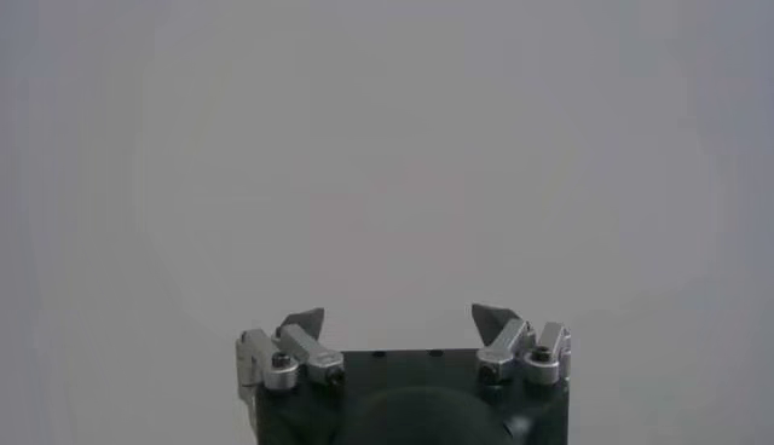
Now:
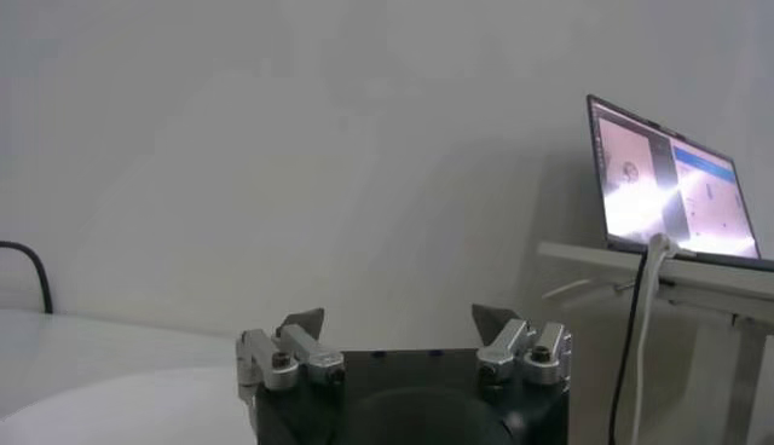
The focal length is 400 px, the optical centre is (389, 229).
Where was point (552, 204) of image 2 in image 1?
out of view
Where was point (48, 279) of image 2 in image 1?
out of view
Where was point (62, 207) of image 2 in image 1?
out of view
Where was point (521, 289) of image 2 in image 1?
out of view
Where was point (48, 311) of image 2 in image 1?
out of view
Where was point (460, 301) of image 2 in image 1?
out of view
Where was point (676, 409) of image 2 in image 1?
out of view
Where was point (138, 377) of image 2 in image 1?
out of view
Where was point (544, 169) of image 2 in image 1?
out of view
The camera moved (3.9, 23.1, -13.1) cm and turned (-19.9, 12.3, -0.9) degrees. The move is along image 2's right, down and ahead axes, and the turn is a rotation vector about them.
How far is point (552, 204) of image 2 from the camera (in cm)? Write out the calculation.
Match in image 1: out of view, so can't triangulate
Depth ≈ 69.1 cm
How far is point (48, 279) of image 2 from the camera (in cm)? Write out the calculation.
Match in image 1: out of view, so can't triangulate
Depth ≈ 47.8 cm
